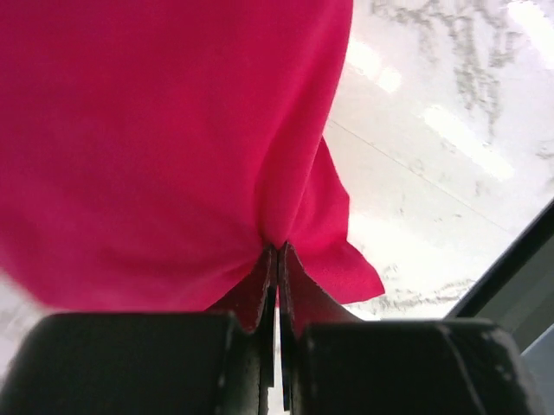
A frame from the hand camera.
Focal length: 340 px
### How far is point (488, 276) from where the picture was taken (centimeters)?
30 centimeters.

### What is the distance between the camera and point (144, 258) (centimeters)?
18 centimeters.

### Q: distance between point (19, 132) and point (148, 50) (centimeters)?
7 centimeters.

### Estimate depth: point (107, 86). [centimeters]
15 centimeters.

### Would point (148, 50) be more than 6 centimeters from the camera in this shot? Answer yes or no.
Yes.

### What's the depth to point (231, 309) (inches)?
3 inches.

